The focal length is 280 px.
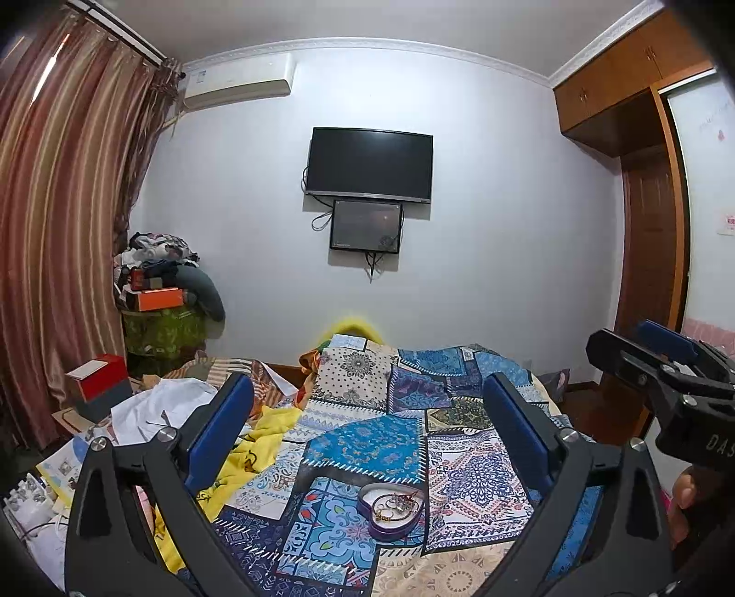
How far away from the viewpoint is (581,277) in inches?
65.74

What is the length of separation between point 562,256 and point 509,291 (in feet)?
1.714

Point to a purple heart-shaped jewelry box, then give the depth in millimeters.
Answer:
(391, 508), 321 millimeters

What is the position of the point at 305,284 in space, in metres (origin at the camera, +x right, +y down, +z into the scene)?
(-0.382, -0.071, 1.677)

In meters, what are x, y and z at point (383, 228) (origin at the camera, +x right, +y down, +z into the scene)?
(0.083, -0.380, 1.555)

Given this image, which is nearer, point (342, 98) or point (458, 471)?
point (458, 471)

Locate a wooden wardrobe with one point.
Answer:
(653,228)

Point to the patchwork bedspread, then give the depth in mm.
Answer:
(368, 441), 507 mm

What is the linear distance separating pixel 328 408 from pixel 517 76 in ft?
8.102

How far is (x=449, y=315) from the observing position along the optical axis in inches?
67.34

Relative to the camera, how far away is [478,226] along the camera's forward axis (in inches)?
63.94

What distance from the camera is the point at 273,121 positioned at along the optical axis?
151.9cm

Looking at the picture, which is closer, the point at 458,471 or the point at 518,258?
the point at 458,471

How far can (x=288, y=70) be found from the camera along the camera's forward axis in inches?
52.89

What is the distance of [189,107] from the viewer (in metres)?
1.467

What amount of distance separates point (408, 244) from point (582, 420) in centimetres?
174.6

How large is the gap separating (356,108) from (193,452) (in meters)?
1.907

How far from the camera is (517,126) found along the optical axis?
1.517 m

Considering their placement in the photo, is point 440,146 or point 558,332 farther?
point 558,332

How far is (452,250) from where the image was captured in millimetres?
1647
